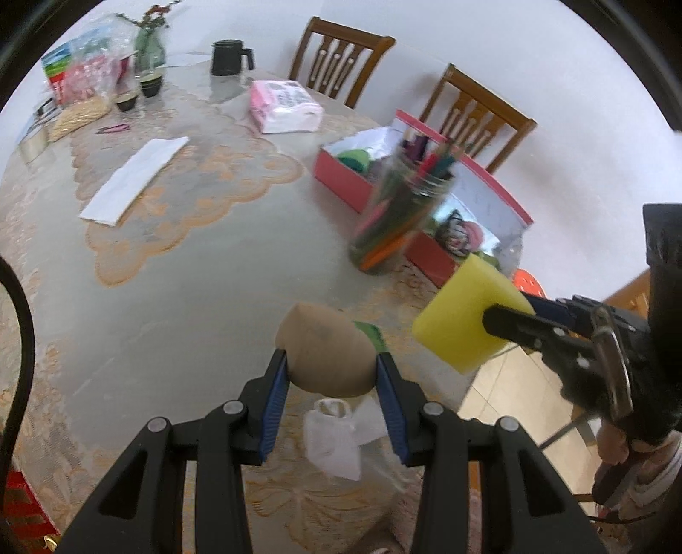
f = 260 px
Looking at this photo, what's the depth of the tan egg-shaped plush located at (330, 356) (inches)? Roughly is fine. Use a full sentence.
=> The tan egg-shaped plush located at (330, 356) sits 4 in from the camera.
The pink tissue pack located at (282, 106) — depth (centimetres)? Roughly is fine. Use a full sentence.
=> The pink tissue pack located at (282, 106) lies at roughly 34 cm from the camera.
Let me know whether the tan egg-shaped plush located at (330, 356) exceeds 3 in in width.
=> no
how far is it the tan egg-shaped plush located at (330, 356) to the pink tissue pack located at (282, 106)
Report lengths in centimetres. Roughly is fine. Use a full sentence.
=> The tan egg-shaped plush located at (330, 356) and the pink tissue pack located at (282, 106) sit about 40 cm from each other.
